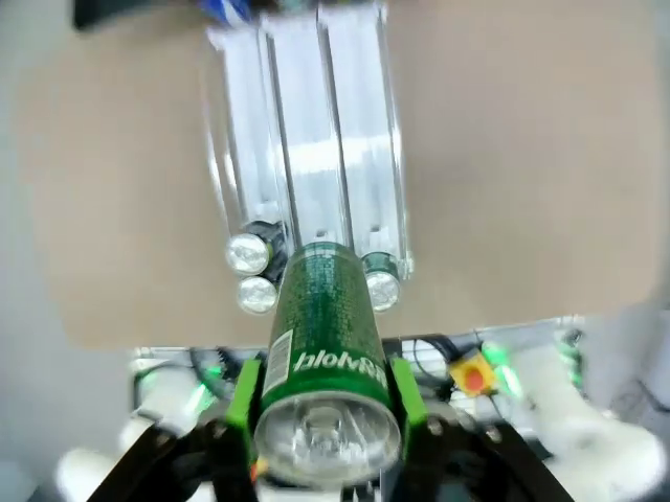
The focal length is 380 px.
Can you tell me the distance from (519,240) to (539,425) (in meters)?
0.339

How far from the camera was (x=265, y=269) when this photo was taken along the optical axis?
44.5 cm

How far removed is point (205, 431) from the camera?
0.096 meters

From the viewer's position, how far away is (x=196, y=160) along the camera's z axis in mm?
526

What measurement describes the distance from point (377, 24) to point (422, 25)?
2.40 inches

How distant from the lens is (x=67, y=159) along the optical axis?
54.0cm

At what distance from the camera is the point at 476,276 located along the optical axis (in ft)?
1.801

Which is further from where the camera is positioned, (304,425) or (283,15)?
(283,15)

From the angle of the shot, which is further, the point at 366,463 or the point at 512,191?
the point at 512,191

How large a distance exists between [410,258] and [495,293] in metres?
0.148

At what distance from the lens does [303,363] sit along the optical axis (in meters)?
0.114

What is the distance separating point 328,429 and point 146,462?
5.4cm

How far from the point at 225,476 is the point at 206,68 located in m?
0.541

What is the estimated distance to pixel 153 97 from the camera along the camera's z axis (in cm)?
49.6

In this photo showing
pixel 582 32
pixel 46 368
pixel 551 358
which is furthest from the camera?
pixel 46 368

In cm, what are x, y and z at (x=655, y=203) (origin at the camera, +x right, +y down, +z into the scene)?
(54.1, -9.9, 47.6)

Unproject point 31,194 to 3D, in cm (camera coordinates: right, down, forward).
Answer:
(-59.6, -13.4, 56.9)

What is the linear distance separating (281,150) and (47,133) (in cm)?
45.9

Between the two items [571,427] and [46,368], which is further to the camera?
[46,368]

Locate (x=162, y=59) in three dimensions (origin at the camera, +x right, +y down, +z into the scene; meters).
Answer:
(-0.260, -0.305, 0.475)

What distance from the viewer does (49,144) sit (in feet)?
1.749

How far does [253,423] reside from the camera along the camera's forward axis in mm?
107

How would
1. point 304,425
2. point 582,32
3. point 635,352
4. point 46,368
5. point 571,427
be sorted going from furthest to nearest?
point 46,368, point 635,352, point 571,427, point 582,32, point 304,425
